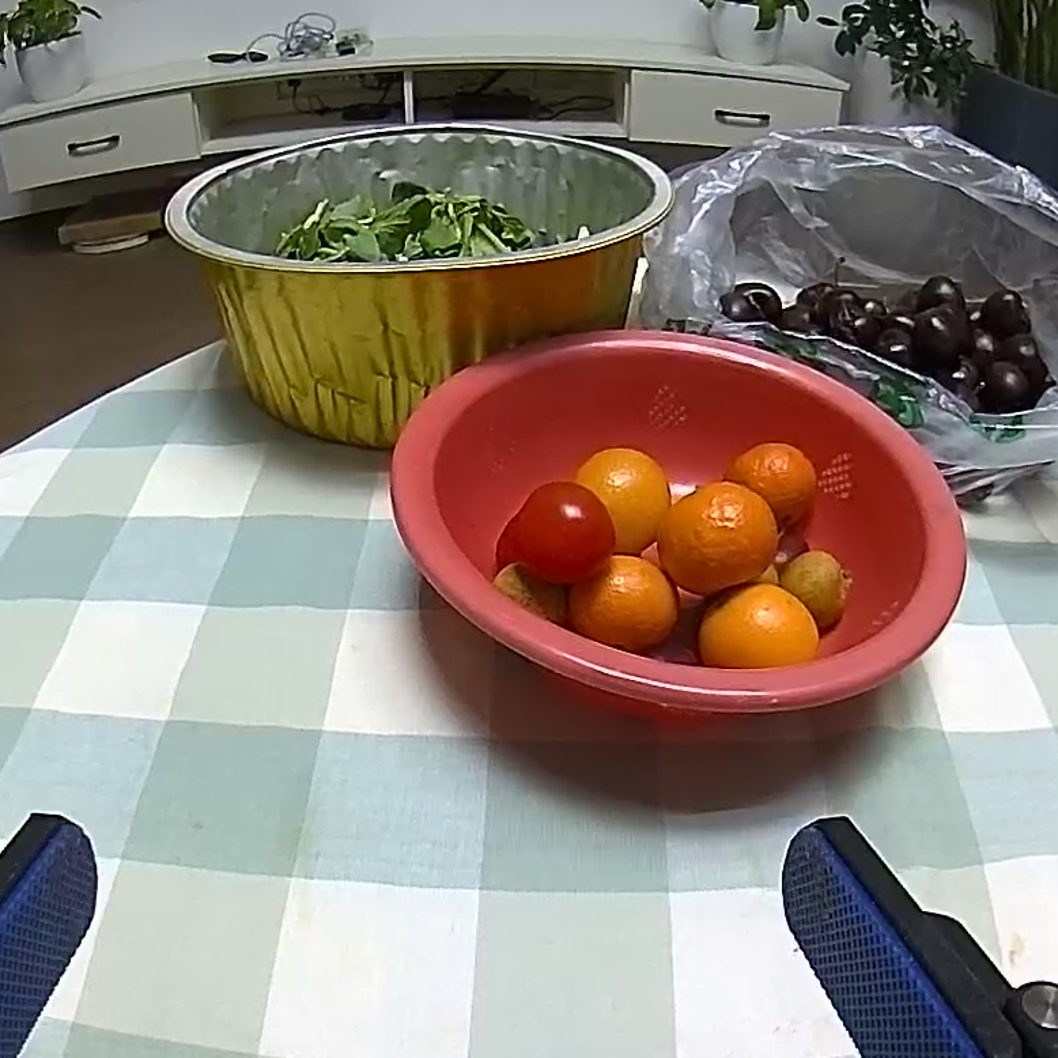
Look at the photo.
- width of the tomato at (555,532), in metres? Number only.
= 0.031
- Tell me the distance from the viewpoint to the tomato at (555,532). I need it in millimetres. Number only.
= 252
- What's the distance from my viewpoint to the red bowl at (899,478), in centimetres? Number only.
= 27.1
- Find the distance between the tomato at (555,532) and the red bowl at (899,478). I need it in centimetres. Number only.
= 13.6
